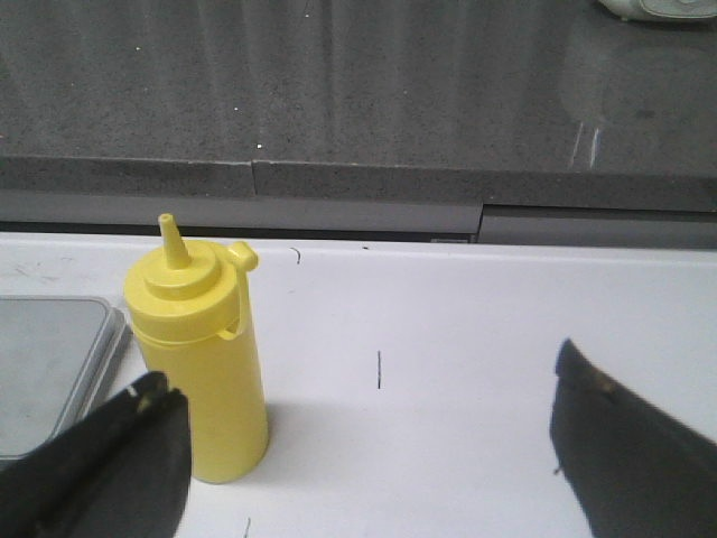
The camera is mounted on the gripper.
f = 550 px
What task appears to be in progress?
Possibly reaching for a squeeze bottle
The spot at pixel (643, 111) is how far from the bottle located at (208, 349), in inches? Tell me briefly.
I get 21.2 in.
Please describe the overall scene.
A yellow squeeze bottle with a pointed nozzle stands on a white surface marked with a few short dark lines, beside a flat grey metallic object at the left edge. Behind the white surface is a dark, speckled countertop. Two dark gripper fingers extend into view from the lower corners.
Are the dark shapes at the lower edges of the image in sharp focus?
No, the dark shapes at the lower edges appear blurred.
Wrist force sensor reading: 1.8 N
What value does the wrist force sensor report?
The wrist force sensor reports 1.8 N.
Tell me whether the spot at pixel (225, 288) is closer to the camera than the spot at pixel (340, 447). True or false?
True
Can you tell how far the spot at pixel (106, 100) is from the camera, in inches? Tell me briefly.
Maybe 23.5 in.
